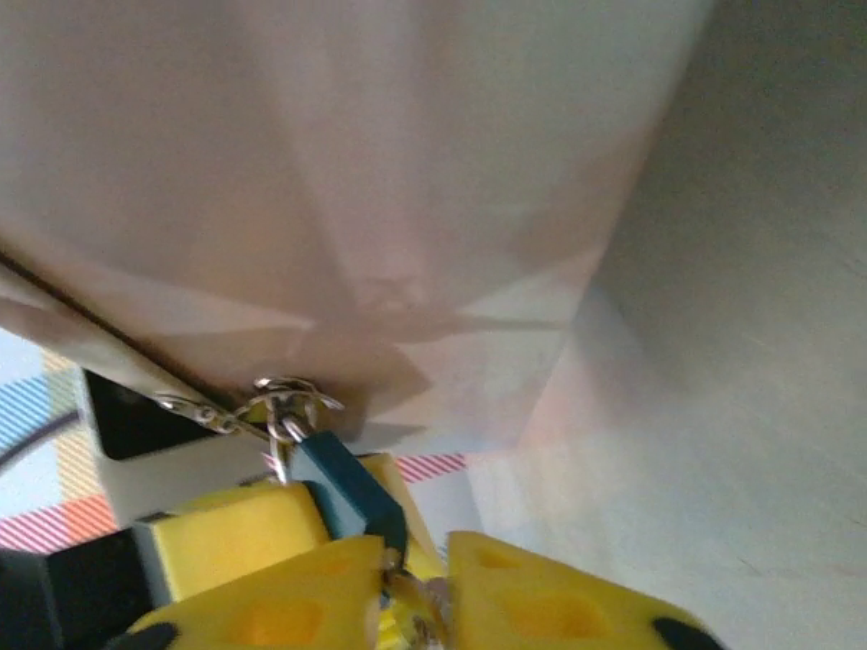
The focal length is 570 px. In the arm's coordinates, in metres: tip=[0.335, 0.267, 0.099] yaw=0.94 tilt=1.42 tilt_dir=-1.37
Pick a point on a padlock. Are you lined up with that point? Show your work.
Padlock: at (347, 486)
Spot straight below the gripper: (409, 560)
Offset right in the image ≈ -0.014 m
Offset up in the image ≈ 0.000 m
Image right, in the arm's axes = (cos(yaw), sin(yaw)) = (cos(0.94), sin(0.94)) = (0.590, 0.808)
Image up, in the arm's axes = (-sin(yaw), cos(yaw)) = (-0.808, 0.590)
Move = offset right × image right + offset up × image up = -0.014 × (0.590, 0.808) + 0.000 × (-0.808, 0.590) = (-0.008, -0.011) m
Goal = tip + move = (0.335, 0.267) + (-0.008, -0.011) = (0.327, 0.256) m
Distance to move = √((-0.008)² + (-0.011)²) = 0.014 m
Lined up (within 0.02 m)? 0.014 < 0.02, so yes
